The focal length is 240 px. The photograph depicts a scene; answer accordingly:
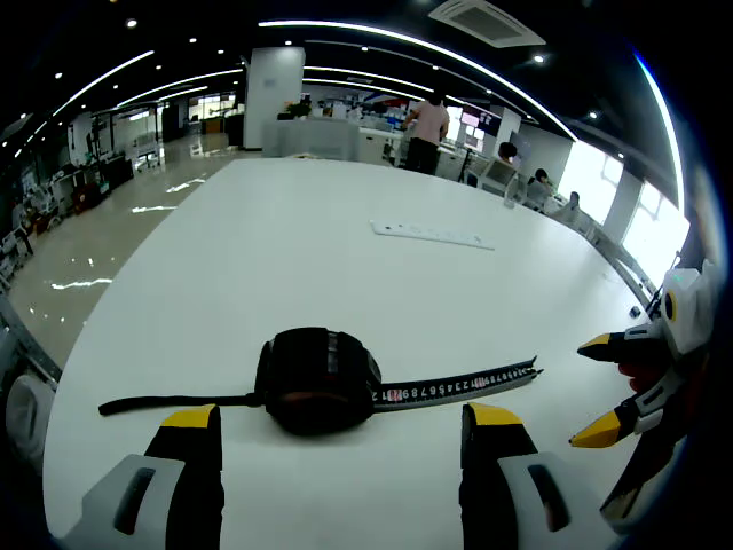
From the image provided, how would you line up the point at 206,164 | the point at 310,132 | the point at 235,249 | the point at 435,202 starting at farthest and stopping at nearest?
the point at 206,164 > the point at 310,132 > the point at 435,202 > the point at 235,249

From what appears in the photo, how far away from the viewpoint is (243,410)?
6.99 inches

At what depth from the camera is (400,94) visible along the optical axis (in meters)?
4.491

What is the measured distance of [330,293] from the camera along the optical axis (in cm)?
30.1

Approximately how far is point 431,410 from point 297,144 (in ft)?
3.397

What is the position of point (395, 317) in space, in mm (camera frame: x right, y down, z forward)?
(53, 32, 288)

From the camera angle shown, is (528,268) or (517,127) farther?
(517,127)

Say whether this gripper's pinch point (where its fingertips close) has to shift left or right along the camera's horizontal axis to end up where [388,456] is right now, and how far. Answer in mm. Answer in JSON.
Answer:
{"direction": "right", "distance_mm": 27}

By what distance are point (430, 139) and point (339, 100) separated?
3761 millimetres

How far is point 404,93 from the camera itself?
4.469 meters

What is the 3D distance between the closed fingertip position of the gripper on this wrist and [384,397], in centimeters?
9.7

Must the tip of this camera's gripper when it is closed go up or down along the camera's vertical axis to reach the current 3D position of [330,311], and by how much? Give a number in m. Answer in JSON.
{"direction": "up", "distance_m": 0.036}

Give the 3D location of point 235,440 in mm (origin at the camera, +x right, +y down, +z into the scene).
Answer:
(-96, 123, 156)

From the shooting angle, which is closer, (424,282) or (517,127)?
(424,282)

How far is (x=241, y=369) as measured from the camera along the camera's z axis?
8.11 inches

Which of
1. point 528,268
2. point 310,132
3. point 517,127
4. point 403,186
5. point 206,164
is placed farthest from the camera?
point 517,127

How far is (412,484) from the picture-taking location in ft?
0.489

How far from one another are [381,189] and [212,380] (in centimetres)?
63.2

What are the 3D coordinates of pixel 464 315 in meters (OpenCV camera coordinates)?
(0.155, 0.033, 0.309)

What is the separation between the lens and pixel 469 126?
286.7 centimetres

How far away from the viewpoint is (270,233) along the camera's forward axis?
15.21 inches

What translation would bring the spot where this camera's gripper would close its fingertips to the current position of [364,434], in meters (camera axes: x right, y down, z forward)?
(0.007, 0.063, 0.065)

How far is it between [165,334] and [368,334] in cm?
23.3

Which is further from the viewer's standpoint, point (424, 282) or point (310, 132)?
point (310, 132)

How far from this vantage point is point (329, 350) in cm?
14.6

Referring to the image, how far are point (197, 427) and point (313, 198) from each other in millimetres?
531

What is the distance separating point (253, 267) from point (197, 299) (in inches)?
3.59
